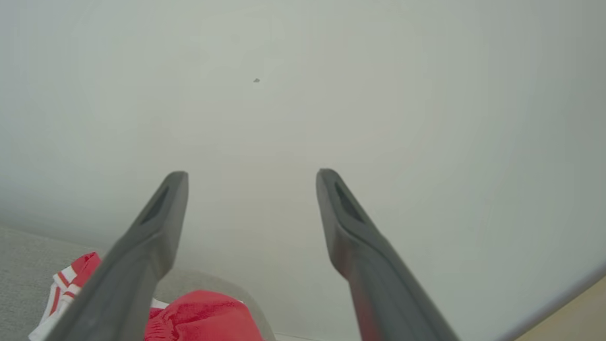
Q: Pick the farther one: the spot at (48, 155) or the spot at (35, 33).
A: the spot at (48, 155)
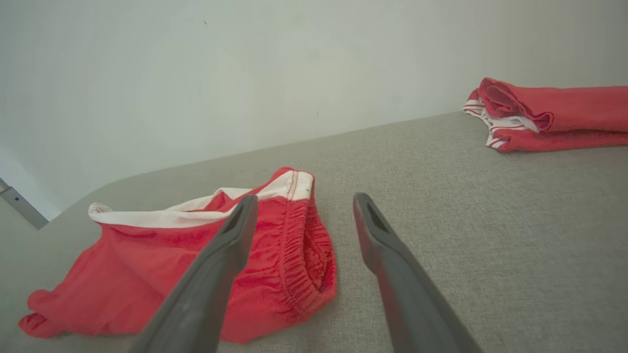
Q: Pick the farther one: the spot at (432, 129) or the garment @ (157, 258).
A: the spot at (432, 129)
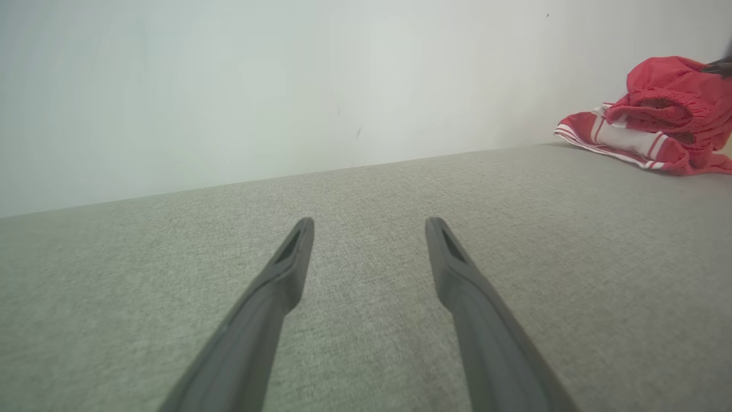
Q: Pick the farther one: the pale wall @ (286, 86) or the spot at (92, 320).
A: the pale wall @ (286, 86)
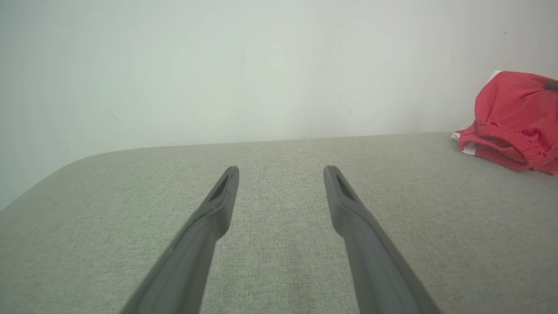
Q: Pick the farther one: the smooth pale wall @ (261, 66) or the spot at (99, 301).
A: the smooth pale wall @ (261, 66)
